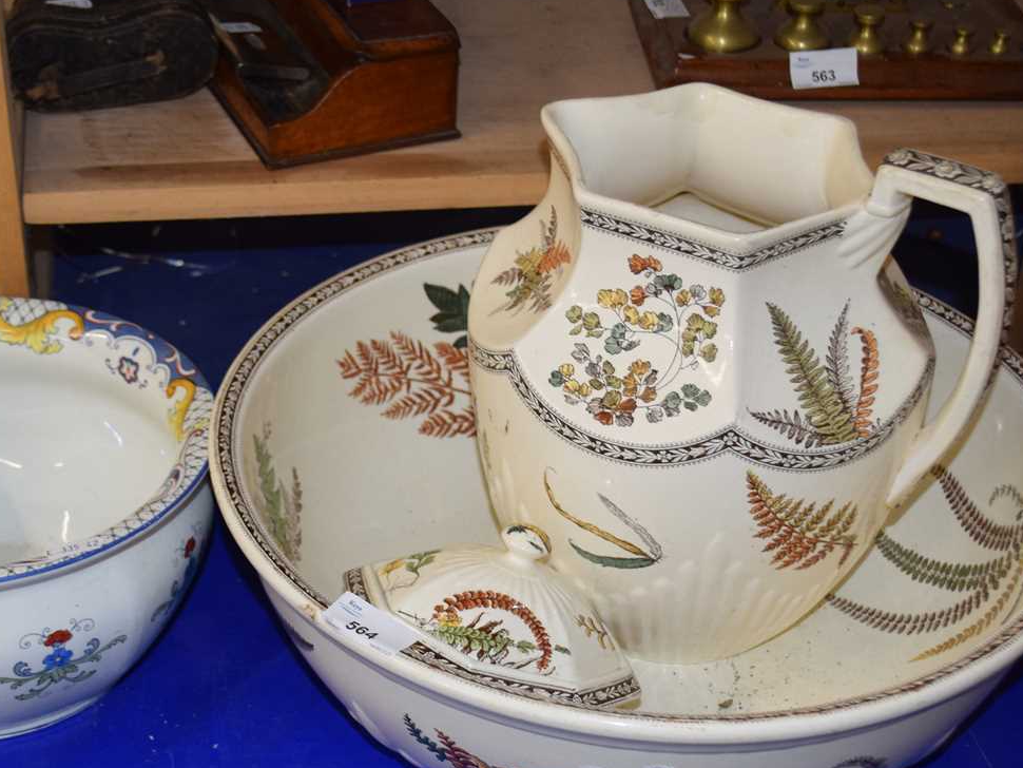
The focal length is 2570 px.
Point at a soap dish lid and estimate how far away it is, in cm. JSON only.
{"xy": [503, 619], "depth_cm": 109.8}
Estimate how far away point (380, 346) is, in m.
1.304
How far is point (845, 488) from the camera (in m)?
1.099
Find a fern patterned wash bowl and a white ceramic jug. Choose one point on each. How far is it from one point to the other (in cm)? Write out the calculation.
Fern patterned wash bowl: pixel (679, 713), depth ≈ 110.0 cm
White ceramic jug: pixel (717, 361), depth ≈ 106.7 cm
Offset in the image plane ≈ 15.0 cm
Depth offset = 110.0 − 106.7 = 3.3 cm
Total distance = √(offset in the image plane² + depth offset²) = √(15.0² + 3.3²) = 15.4 cm
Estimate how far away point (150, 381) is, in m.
1.251
